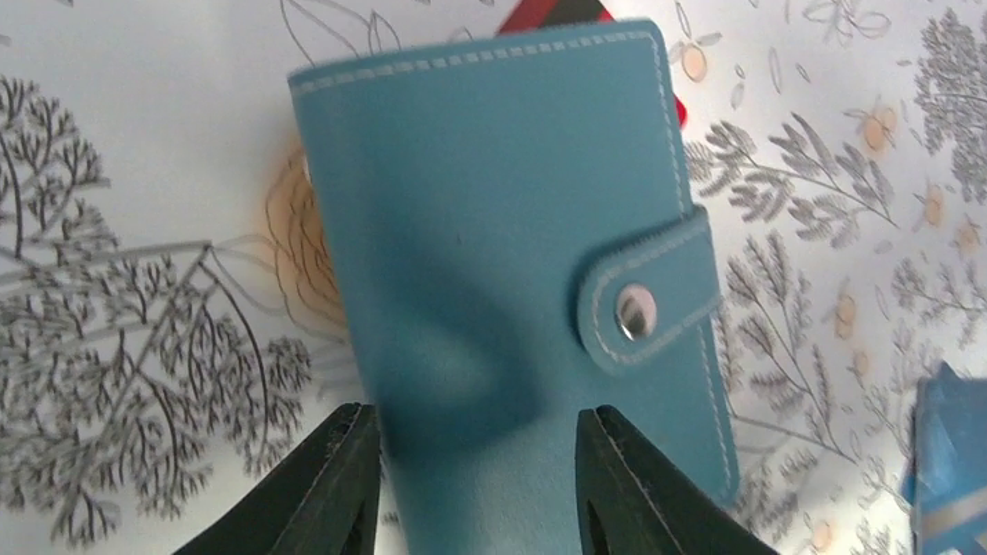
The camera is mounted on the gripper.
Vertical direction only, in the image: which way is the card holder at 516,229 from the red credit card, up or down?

Down.

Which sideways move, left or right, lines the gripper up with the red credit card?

Right.

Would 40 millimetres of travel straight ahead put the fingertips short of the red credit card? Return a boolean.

True

